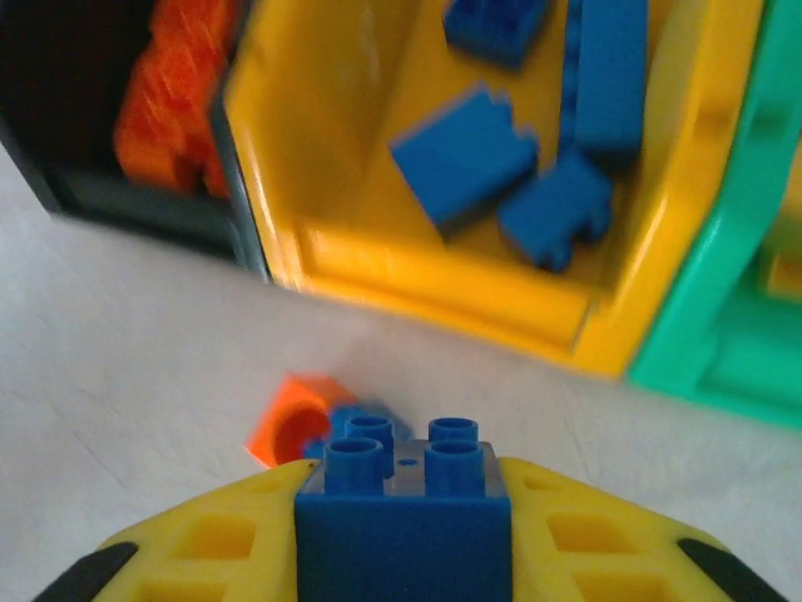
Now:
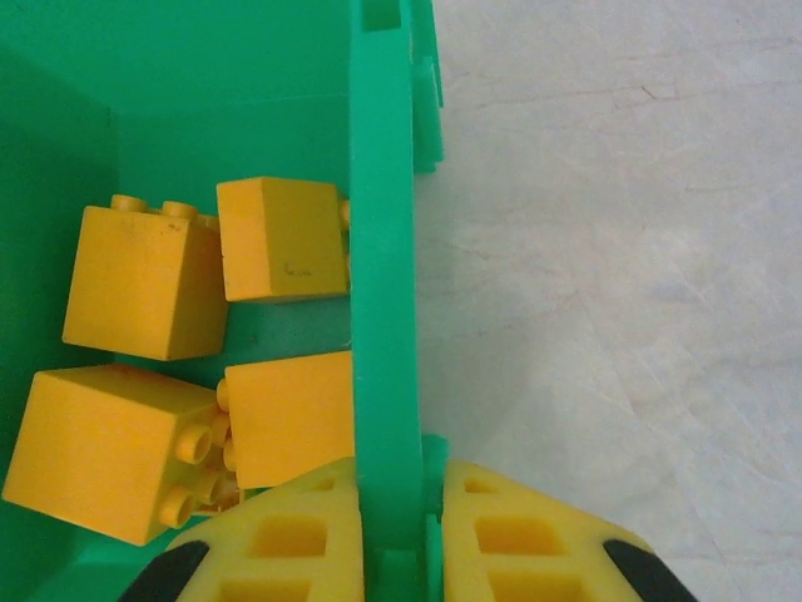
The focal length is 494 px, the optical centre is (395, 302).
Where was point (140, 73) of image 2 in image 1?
out of view
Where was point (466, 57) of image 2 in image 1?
out of view
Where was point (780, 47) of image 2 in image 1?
out of view
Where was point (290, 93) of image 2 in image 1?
out of view
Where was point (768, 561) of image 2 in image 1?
out of view
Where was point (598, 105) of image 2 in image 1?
out of view
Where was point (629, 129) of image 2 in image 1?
out of view
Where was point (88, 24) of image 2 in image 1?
out of view
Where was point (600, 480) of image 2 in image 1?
out of view
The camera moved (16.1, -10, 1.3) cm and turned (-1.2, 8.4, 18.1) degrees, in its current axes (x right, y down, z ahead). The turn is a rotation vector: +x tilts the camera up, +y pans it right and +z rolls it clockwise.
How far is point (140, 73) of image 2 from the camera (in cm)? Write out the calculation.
Match in image 1: out of view, so can't triangulate
Estimated depth: about 14.5 cm
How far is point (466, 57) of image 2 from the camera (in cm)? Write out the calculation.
Match in image 1: out of view, so can't triangulate
Estimated depth: about 15.5 cm
